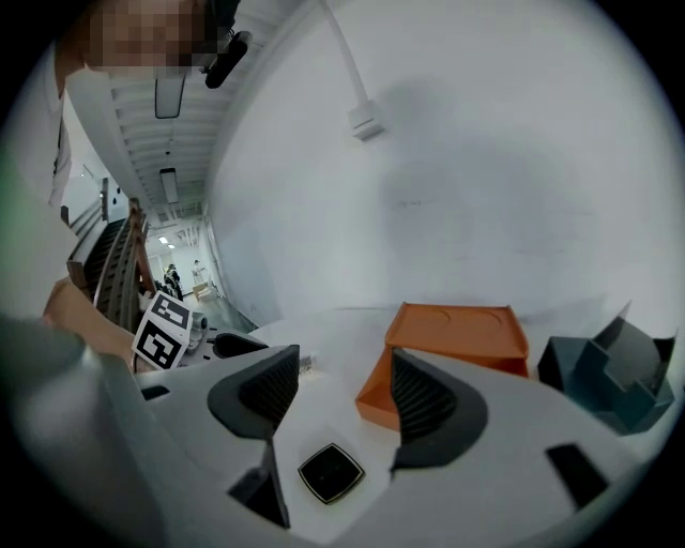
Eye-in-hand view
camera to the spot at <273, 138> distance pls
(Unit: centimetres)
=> 65.4
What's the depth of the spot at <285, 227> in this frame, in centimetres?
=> 79.4
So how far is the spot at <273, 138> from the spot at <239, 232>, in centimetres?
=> 96.4
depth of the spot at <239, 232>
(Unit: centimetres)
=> 133.3
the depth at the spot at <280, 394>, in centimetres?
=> 7.0
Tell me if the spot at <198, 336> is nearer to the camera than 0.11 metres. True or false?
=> False
